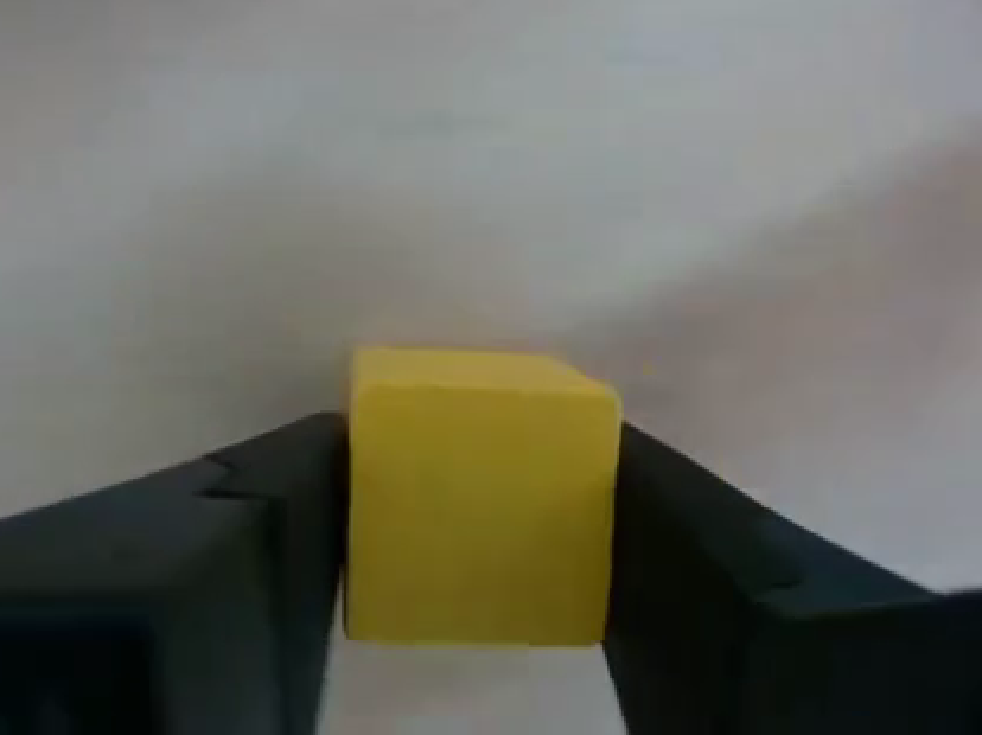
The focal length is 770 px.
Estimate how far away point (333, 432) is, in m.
0.10
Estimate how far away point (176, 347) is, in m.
0.11
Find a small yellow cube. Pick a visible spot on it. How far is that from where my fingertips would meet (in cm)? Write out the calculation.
Where the fingertips would meet: at (456, 450), depth ≈ 11.0 cm
Small yellow cube: at (475, 494), depth ≈ 8.6 cm
Forward = object depth - fingertip depth = 8.6 - 11.0 = -2.4 cm
Right of the fingertips ≈ 0.0 cm
Down from the fingertips ≈ 0.1 cm
Distance = √(forward² + right² + down²) = √((-2.4)² + 0.0² + 0.1²) = 2.4 cm
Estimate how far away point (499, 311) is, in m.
0.11
